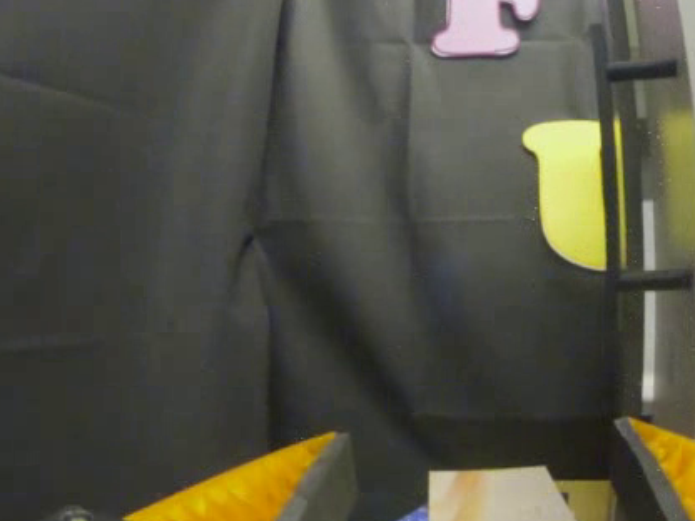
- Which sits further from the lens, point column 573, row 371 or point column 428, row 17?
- Point column 428, row 17.
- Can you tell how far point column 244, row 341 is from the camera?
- 109.0 cm.
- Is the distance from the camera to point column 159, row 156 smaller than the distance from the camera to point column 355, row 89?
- Yes.
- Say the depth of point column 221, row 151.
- 107.6 cm.
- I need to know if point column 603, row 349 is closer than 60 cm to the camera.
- No.
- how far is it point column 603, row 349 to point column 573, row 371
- 7.7 cm.
